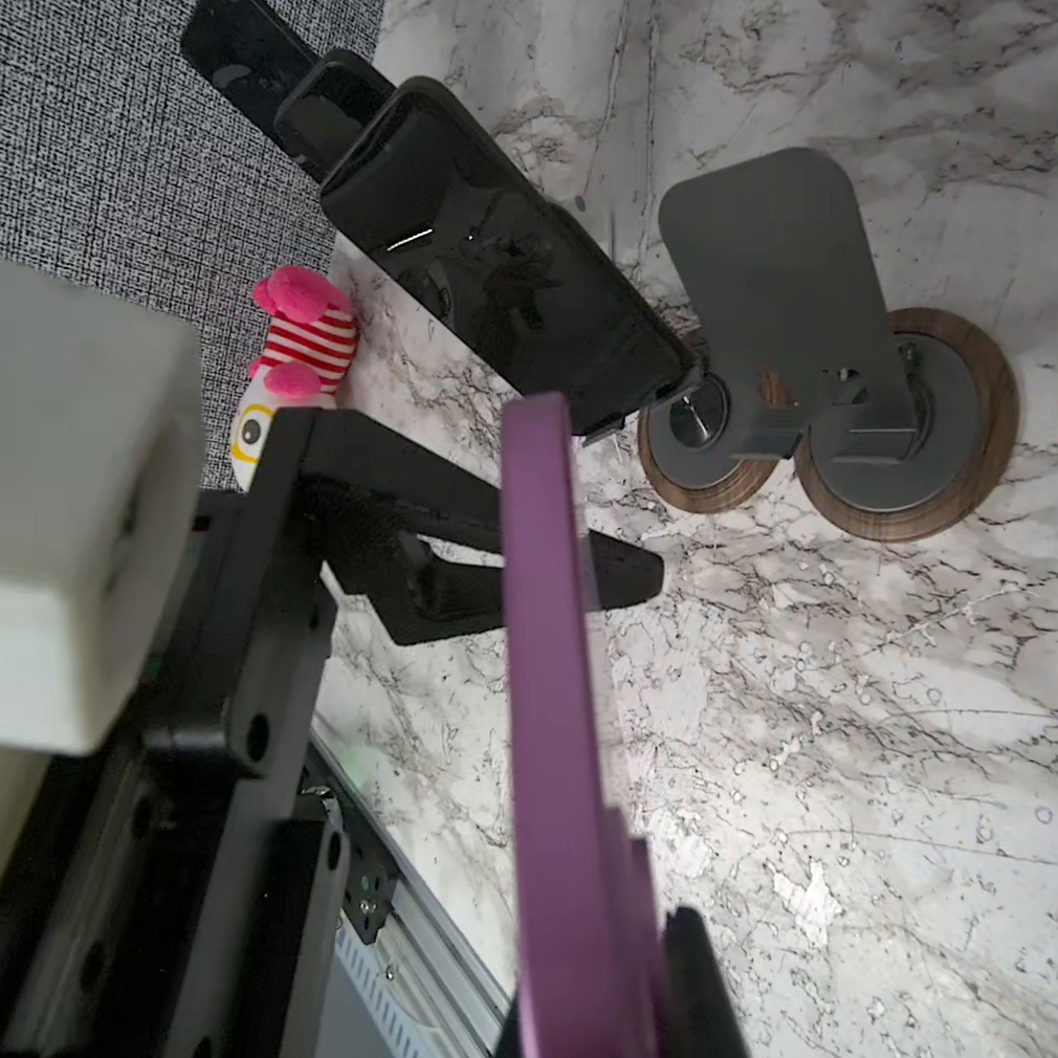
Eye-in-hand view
how big is the black phone at (x=431, y=198) lengthwise Answer: Around 145 mm.
What distance separates the black phone at (x=431, y=198) from the camera? Answer: Around 250 mm.
